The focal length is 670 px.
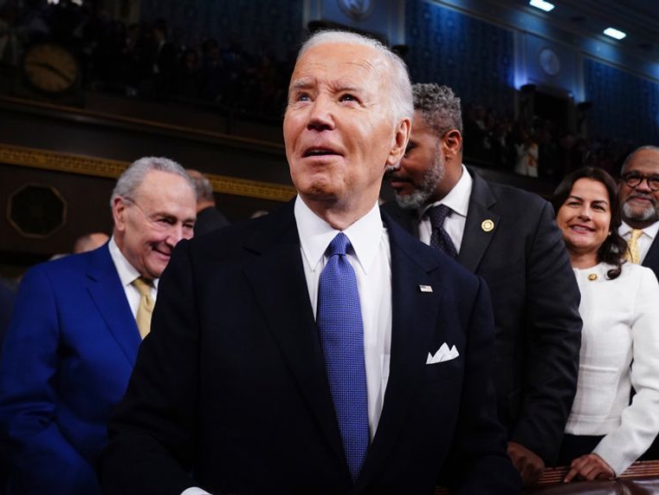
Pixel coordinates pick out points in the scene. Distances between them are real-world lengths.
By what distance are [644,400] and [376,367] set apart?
3.56 feet

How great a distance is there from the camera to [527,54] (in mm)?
13575

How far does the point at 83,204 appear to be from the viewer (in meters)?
7.83

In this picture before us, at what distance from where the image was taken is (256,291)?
127cm

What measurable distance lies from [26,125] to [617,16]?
11172 millimetres

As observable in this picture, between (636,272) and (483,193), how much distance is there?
585 mm

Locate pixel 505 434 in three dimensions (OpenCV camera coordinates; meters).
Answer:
(0.37, 0.39, 1.39)

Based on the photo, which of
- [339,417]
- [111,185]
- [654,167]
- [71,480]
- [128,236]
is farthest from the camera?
[111,185]

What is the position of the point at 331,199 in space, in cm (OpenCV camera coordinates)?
(0, -10, 134)

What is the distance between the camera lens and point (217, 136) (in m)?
8.46

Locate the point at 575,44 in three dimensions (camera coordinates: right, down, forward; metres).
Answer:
(5.19, -4.27, 14.00)

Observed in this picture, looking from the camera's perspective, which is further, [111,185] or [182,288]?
[111,185]

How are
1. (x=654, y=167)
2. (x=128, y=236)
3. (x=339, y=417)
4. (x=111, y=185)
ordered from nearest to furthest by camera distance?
(x=339, y=417) → (x=128, y=236) → (x=654, y=167) → (x=111, y=185)

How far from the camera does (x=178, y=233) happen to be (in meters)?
2.23

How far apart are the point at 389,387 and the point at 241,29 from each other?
428 inches

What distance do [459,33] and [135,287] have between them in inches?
470

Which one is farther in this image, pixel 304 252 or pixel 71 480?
pixel 71 480

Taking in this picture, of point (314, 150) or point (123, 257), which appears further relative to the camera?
point (123, 257)

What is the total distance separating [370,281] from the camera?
1.37 m

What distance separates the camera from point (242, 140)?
861cm

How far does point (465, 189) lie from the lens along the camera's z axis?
2.07 meters

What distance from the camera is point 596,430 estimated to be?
78.5 inches

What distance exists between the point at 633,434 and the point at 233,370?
1277 mm
